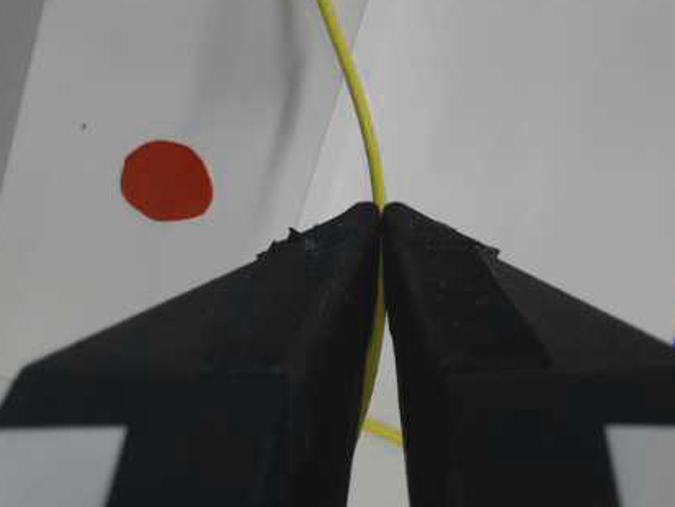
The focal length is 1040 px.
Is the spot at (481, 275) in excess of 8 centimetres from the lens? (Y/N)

Y

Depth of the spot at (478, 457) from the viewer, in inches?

Roughly 2.8 inches from the viewpoint.

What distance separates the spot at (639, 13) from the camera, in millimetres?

201 millimetres.

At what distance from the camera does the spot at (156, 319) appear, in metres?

Around 0.093 metres.

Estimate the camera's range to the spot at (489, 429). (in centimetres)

It's roughly 7.3 centimetres from the lens.

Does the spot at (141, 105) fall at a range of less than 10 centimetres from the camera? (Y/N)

N

